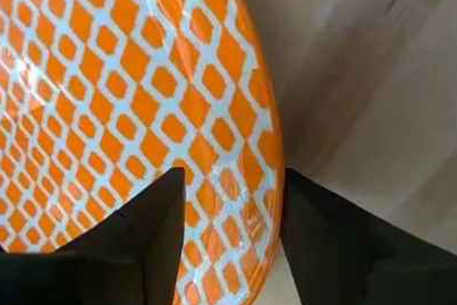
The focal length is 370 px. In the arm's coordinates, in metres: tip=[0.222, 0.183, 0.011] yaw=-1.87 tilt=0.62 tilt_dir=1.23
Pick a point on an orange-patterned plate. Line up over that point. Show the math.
Orange-patterned plate: pixel (81, 89)
Going straight down, the gripper lands at: (233, 187)
Offset right in the image ≈ -0.073 m
Offset up in the image ≈ 0.020 m
Image right, in the arm's axes = (cos(yaw), sin(yaw)) = (cos(-1.87), sin(-1.87)) = (-0.295, -0.956)
Image up, in the arm's axes = (-sin(yaw), cos(yaw)) = (0.956, -0.295)
Move = offset right × image right + offset up × image up = -0.073 × (-0.295, -0.956) + 0.020 × (0.956, -0.295) = (0.041, 0.064) m
Target = tip + move = (0.222, 0.183) + (0.041, 0.064) = (0.263, 0.247) m
Length of the move = √(0.041² + 0.064²) = 0.076 m
Lined up already (within 0.02 m)? 0.076 ≥ 0.02, so no
